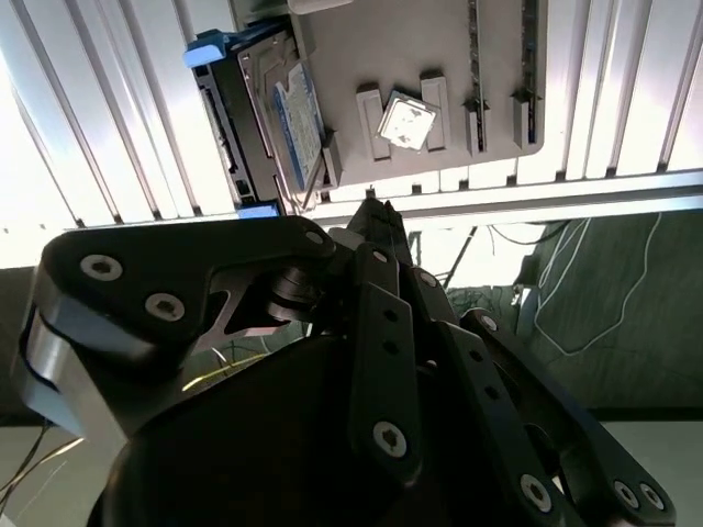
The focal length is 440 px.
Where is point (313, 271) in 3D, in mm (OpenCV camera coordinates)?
(-9, 3, 110)

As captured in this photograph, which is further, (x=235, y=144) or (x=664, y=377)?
(x=664, y=377)

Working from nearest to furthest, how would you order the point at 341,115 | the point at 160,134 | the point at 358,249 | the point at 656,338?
the point at 358,249 → the point at 341,115 → the point at 160,134 → the point at 656,338

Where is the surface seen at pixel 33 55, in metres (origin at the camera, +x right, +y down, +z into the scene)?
(-0.245, -0.159, 0.332)

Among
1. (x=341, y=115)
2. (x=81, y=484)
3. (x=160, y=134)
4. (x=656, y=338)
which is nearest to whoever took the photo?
(x=341, y=115)

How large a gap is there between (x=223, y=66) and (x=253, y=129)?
28 mm

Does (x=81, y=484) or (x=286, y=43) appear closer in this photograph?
(x=286, y=43)

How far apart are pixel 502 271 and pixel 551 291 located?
0.628ft

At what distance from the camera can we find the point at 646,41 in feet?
0.997

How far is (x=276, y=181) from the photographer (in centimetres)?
21.1

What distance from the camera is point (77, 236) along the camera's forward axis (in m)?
0.077

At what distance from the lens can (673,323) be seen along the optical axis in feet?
4.880

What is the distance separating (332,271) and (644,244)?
5.022 feet

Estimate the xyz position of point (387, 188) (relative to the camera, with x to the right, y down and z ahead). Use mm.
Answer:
(32, -63, 376)

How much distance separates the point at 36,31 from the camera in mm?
322

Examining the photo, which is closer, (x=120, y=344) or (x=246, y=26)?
(x=120, y=344)

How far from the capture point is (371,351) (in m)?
0.083

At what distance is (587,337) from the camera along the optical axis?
5.044ft

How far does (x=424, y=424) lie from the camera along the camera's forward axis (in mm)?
83

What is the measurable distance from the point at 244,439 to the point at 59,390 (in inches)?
1.63

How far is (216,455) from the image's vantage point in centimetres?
6.1

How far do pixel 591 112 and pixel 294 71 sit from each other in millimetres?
230

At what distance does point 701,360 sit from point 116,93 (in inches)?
77.66
